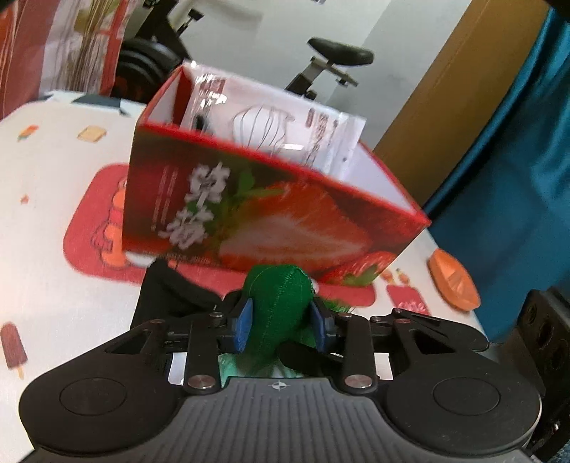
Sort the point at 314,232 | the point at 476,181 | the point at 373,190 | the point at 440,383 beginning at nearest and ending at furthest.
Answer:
the point at 440,383
the point at 314,232
the point at 373,190
the point at 476,181

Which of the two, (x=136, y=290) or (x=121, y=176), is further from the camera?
(x=121, y=176)

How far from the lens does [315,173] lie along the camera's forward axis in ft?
0.643

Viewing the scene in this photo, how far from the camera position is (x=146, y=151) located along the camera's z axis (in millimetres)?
152

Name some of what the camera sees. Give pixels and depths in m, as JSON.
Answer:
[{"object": "exercise bike", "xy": [338, 61], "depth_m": 0.750}, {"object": "patterned tablecloth", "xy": [53, 221], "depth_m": 0.188}, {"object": "whisk drawing", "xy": [281, 125], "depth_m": 0.344}, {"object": "red mat", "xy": [93, 228], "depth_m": 0.210}, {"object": "green stitched soft toy", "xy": [276, 306], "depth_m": 0.133}]

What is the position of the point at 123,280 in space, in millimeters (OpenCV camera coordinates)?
(-132, 34, 194)

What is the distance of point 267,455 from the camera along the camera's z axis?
36 millimetres

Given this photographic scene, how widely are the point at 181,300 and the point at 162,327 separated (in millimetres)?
101

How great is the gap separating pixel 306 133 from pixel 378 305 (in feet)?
0.851

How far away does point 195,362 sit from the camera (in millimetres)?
67

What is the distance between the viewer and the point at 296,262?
0.879ft

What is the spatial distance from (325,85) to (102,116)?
105.7 cm

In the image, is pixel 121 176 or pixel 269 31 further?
pixel 269 31

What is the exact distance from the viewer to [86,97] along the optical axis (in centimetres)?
36.3

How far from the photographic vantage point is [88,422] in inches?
1.37

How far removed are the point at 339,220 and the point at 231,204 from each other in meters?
0.098

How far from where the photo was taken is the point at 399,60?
73.6cm

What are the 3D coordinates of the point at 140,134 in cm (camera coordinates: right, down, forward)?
(-8.9, -6.7, 14.2)
